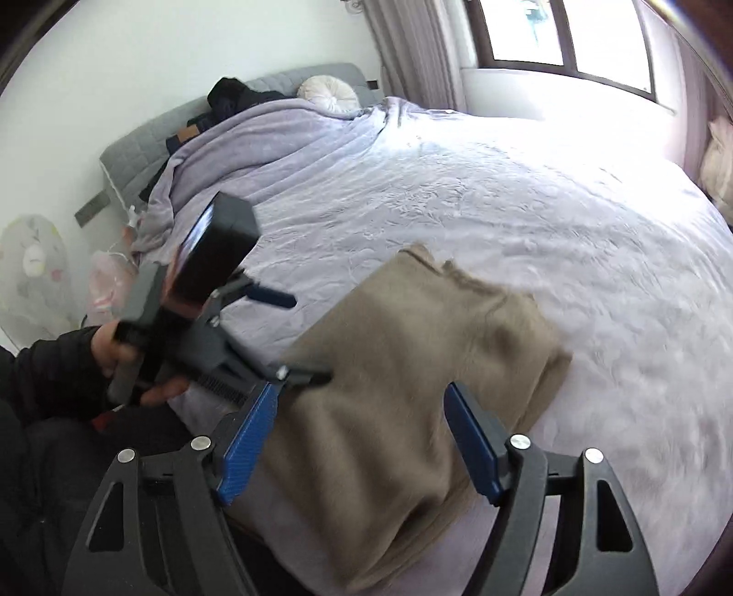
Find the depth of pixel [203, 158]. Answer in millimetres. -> The depth is 701 millimetres.
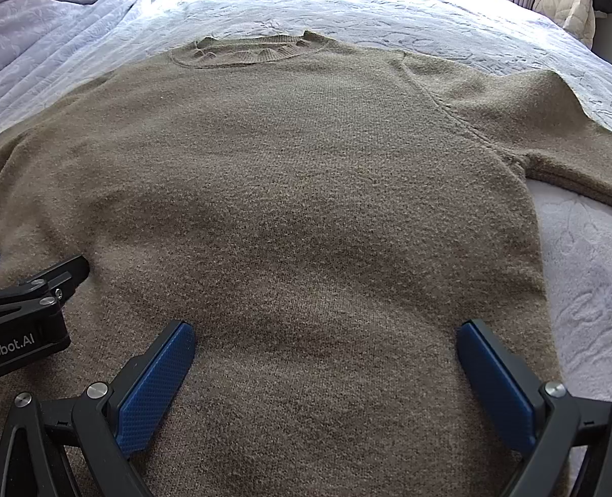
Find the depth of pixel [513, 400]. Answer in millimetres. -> The depth is 60 millimetres.
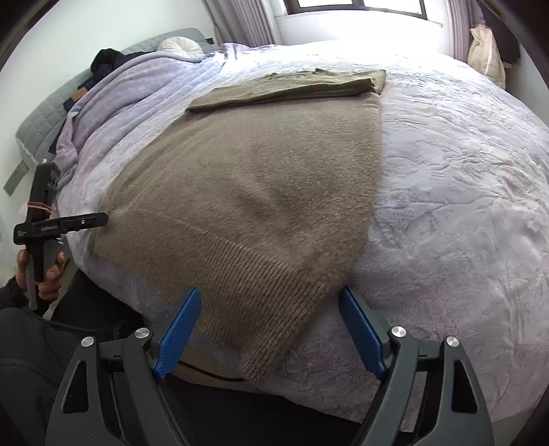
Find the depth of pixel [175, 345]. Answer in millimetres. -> The depth is 73 millimetres.
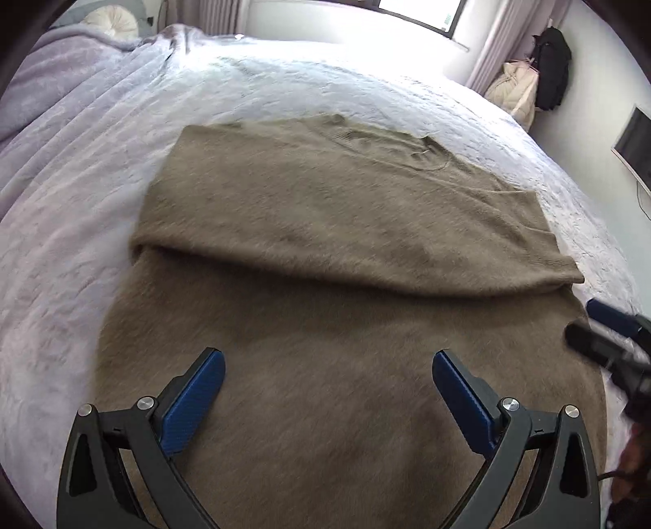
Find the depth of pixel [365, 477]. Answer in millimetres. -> The depth is 80 millimetres.
